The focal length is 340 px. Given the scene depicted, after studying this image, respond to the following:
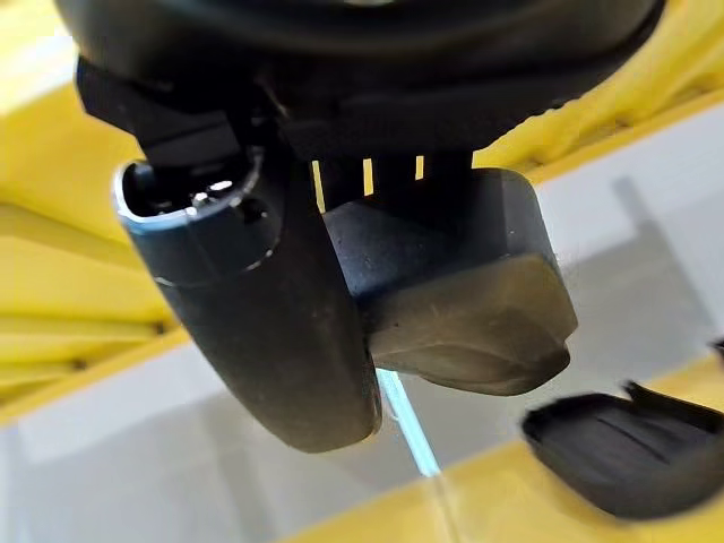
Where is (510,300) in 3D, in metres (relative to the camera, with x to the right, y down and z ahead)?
(0.036, 0.005, 0.081)

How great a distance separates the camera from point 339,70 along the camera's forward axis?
0.049m

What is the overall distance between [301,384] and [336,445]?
0.088 feet

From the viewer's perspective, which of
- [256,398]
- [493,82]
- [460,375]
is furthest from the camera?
[460,375]

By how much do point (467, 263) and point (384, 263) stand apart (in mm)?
19

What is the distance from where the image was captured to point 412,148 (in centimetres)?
6.4

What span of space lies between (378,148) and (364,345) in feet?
0.139

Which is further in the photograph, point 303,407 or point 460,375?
point 460,375

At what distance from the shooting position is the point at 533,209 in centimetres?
8.7

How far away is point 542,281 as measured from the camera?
0.083 meters

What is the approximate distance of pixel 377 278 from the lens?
79 millimetres

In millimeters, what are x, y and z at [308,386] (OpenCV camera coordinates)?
(-11, 22, 71)

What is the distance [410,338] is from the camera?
85 millimetres

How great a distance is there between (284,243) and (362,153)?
0.023 metres

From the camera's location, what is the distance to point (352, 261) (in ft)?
0.273

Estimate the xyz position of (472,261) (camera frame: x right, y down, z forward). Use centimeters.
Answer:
(2.5, -0.4, 7.7)

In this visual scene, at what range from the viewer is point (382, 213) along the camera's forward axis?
0.089 meters

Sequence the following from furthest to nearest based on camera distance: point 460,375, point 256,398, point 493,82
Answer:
point 460,375
point 256,398
point 493,82

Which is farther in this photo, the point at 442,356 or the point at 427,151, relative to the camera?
the point at 442,356

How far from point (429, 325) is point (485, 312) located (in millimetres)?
14

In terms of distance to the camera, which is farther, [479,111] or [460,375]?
[460,375]

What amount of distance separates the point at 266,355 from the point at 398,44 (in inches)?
2.13

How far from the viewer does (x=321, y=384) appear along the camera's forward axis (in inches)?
2.82
